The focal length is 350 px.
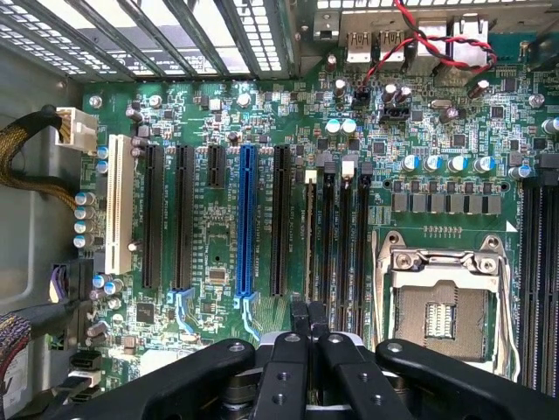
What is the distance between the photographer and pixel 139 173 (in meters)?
0.221

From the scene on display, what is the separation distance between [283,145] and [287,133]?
0.013 meters

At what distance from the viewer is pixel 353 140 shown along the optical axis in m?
0.207

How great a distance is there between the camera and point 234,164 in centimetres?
21.5

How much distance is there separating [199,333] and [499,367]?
0.584 feet

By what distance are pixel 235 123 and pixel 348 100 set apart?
7.1 cm

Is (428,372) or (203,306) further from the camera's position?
(203,306)

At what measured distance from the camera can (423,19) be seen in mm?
174

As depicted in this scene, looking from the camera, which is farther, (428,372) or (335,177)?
(335,177)

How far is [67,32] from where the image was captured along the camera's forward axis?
16.3cm

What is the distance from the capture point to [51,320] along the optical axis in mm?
163

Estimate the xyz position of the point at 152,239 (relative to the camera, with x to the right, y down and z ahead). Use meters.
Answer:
(-0.078, 0.016, 0.212)

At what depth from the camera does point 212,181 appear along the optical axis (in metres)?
0.207

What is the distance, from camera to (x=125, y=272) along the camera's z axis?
223 millimetres

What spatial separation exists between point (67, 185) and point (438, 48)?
23.2 centimetres

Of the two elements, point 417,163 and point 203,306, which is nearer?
point 417,163

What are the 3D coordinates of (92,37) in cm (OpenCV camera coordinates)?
(-9.2, -8.7, 16.7)
